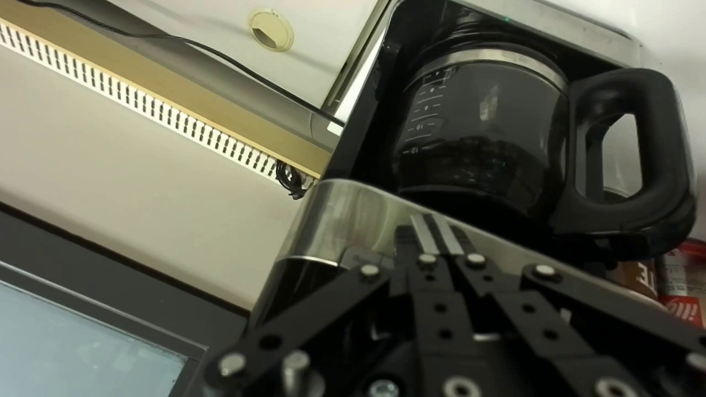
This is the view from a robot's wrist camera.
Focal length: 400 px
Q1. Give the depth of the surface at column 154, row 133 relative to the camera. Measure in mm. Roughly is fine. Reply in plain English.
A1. The distance from the camera to the surface at column 154, row 133 is 604mm.

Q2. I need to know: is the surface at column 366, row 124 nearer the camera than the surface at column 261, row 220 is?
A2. yes

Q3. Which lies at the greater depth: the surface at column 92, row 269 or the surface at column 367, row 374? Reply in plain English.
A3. Comparing the surface at column 367, row 374 and the surface at column 92, row 269, the more distant object is the surface at column 92, row 269.

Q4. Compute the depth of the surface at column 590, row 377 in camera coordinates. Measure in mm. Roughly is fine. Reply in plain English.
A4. The z-distance from the camera to the surface at column 590, row 377 is 73mm.

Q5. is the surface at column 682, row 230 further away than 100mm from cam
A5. yes

